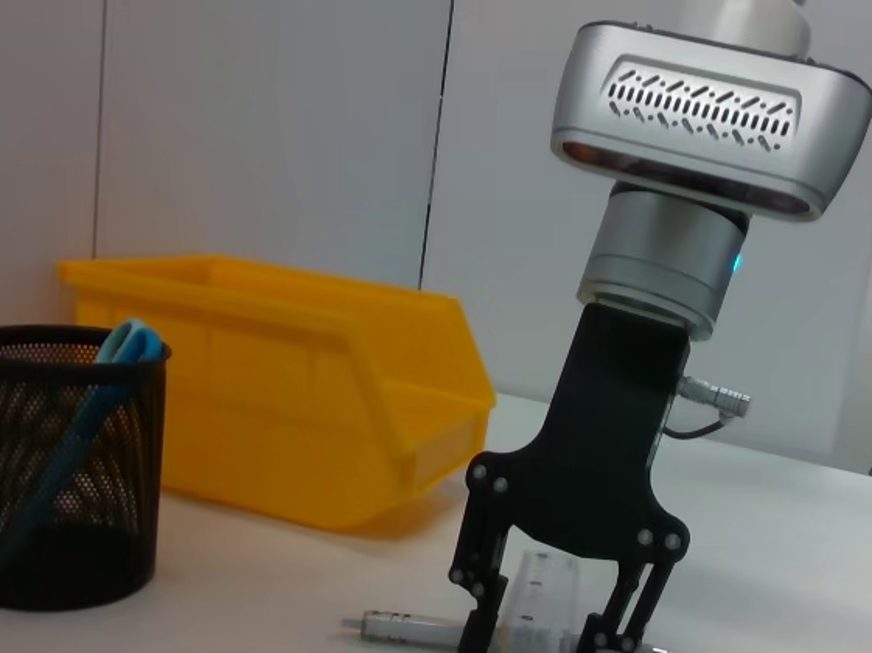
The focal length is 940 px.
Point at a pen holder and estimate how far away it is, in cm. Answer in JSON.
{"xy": [81, 420], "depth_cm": 37.9}
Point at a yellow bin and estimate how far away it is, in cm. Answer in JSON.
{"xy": [327, 397], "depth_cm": 48.7}
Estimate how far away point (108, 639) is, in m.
0.376
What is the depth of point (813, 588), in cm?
52.8
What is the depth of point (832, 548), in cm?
60.1
